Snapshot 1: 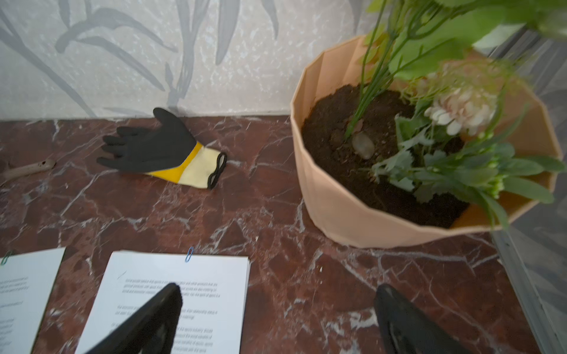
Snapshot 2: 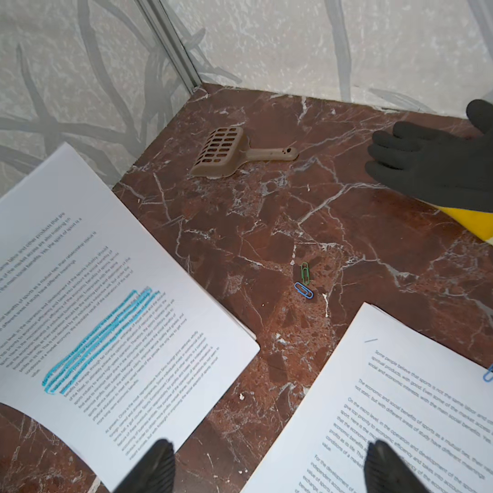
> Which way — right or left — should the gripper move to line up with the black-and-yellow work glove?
right
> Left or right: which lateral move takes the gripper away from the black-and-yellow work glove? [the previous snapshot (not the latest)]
right
